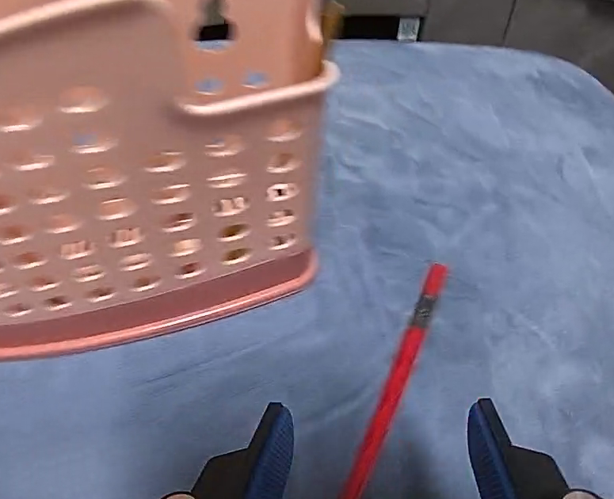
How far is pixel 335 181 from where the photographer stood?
10.30 inches

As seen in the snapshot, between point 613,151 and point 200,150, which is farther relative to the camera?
point 613,151

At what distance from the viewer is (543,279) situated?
0.225m

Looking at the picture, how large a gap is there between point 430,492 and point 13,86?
188 mm

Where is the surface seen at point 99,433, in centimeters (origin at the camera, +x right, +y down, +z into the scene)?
(-8.6, 7.1, 17.4)

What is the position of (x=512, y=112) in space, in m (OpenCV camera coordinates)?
(0.142, -0.100, 0.315)

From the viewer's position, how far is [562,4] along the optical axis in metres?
0.532

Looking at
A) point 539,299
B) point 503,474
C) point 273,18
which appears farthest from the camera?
point 539,299

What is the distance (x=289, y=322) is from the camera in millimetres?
208

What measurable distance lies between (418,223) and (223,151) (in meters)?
0.130

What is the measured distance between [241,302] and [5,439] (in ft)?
0.406

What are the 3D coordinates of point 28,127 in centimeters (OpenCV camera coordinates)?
(-7.5, -3.3, 11.3)

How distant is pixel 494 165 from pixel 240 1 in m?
0.185

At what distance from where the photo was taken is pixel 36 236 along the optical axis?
0.473 ft

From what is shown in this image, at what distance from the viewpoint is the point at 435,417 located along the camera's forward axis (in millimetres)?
182

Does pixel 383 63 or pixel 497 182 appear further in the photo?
pixel 383 63

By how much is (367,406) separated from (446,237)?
0.327ft

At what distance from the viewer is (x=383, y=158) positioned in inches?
10.83

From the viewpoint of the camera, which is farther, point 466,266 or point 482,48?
point 482,48

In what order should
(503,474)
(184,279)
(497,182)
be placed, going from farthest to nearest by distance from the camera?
(497,182) → (184,279) → (503,474)

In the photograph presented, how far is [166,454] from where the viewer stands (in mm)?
170

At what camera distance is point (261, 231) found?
0.183 m

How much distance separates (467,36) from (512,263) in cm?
45.8
